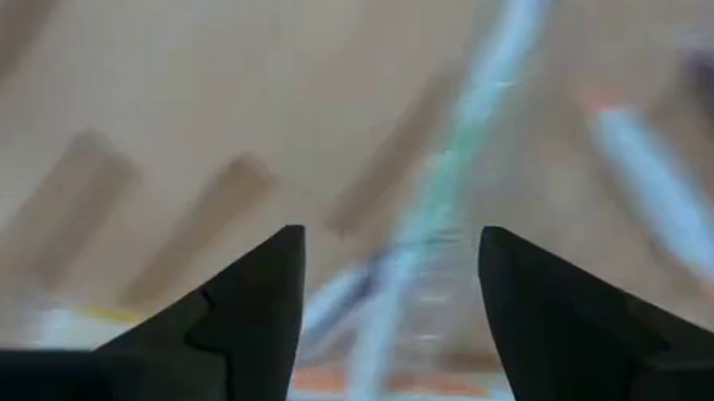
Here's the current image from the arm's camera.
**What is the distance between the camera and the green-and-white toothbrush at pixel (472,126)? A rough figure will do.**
16 cm

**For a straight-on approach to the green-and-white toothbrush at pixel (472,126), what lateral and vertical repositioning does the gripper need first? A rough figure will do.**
right 3 cm and up 1 cm

